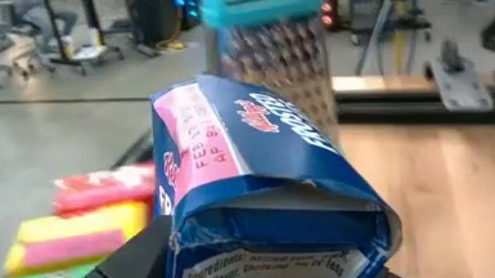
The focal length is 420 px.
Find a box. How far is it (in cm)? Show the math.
Location: (283, 242)
Edge pixels: (170, 235), (398, 227)
Apparent size = sqrt((398 - 170)**2 + (235 - 227)**2) = 228 px
Real size ~ 3.8 cm
Depth = focal length * real size / apparent size = 420 * 3.8 / 228 = 7.0 cm
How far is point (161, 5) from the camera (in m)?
4.330
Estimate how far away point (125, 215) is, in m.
0.231
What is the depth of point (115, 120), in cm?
316.3
